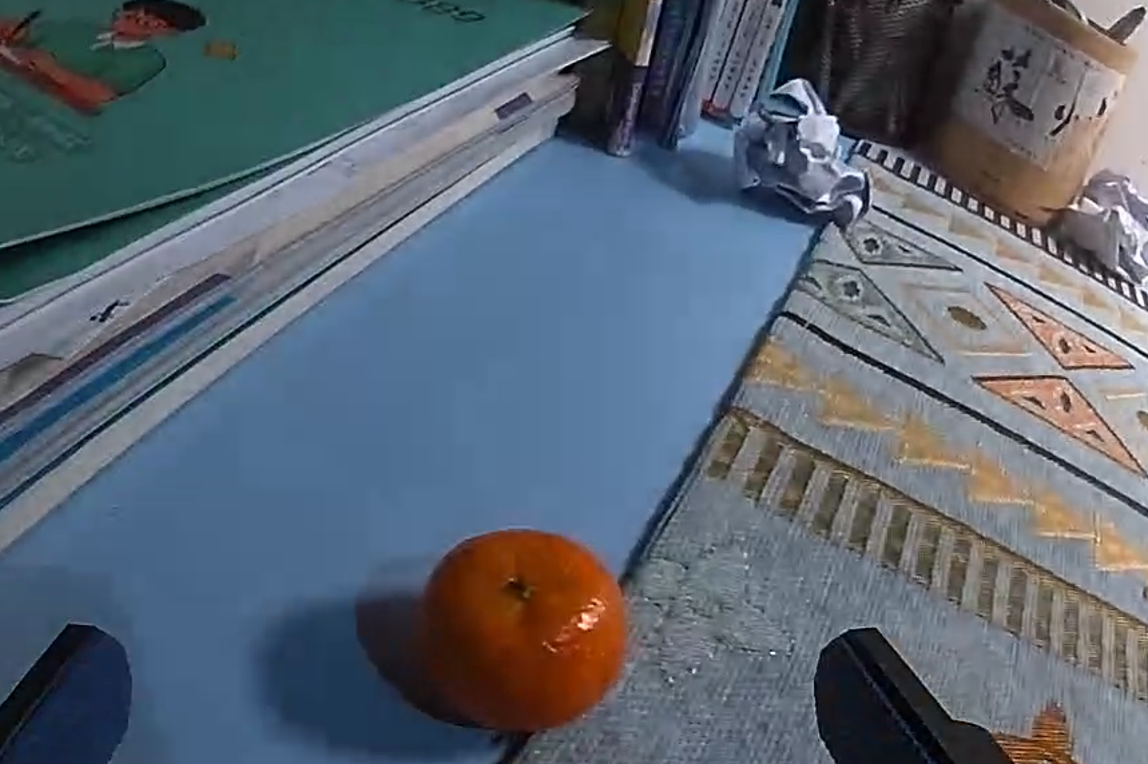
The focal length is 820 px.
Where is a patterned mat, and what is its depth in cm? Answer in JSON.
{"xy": [945, 575], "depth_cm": 18.8}
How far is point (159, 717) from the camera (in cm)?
14.1
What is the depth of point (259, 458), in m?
0.192
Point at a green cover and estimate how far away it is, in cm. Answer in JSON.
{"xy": [130, 94], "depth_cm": 19.6}
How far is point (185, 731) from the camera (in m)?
0.140
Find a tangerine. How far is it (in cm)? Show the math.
Pixel: (524, 631)
Edge pixels: (413, 623), (626, 639)
Apparent span = sqrt((626 - 413)^2 + (639 - 623)^2) = 214 px
Real span ≈ 3.8 cm
Depth = focal length * real span / apparent span = 820 * 3.8 / 214 = 14.6 cm
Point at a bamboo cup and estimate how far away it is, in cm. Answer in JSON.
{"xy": [1032, 100], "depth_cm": 33.1}
